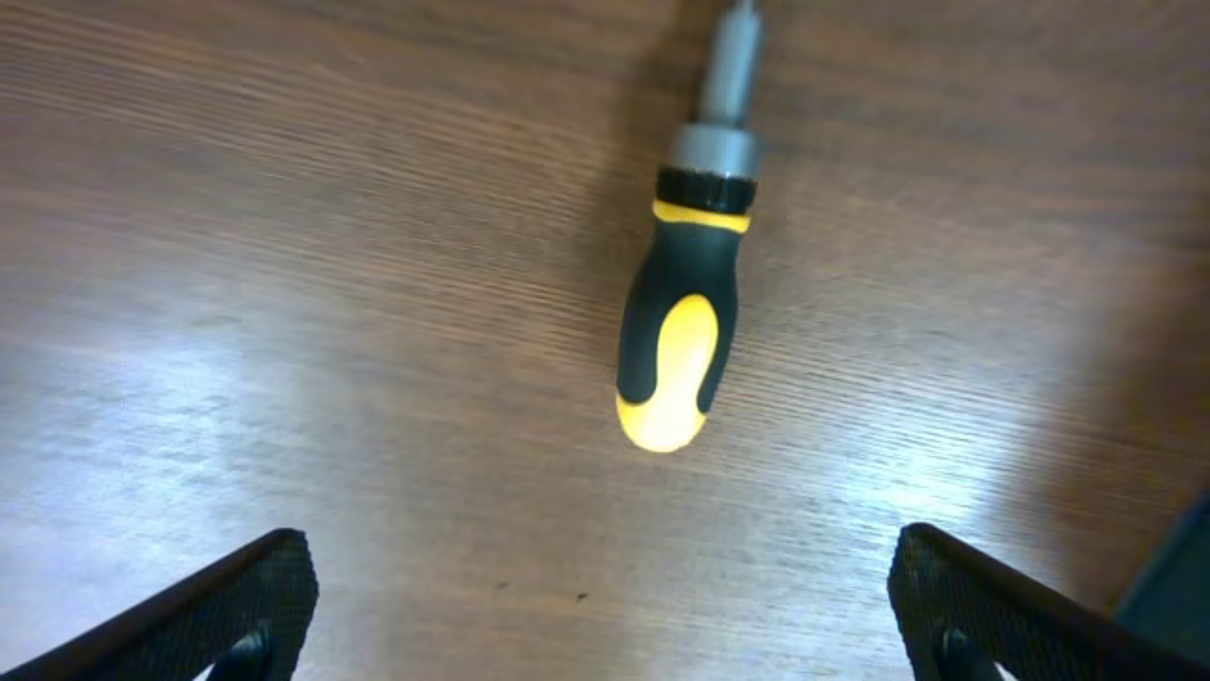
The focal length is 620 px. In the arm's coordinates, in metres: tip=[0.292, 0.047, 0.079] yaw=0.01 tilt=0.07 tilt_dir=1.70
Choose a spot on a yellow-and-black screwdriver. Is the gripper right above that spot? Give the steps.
Yellow-and-black screwdriver: pixel (677, 320)
Where the gripper would land: (607, 338)
Offset right in the picture ≈ 0.017 m
Offset up in the picture ≈ 0.017 m
Picture right, in the arm's axes = (cos(yaw), sin(yaw)) = (cos(0.01), sin(0.01)) = (1.000, 0.010)
Picture up, in the arm's axes = (-sin(yaw), cos(yaw)) = (-0.010, 1.000)
Move = offset right × picture right + offset up × picture up = 0.017 × (1.000, 0.010) + 0.017 × (-0.010, 1.000) = (0.017, 0.017) m
Goal = tip + move = (0.292, 0.047) + (0.017, 0.017) = (0.309, 0.064) m
Distance to move = √(0.017² + 0.017²) = 0.024 m
Lined up (within 0.02 m)? 0.024 ≥ 0.02, so no
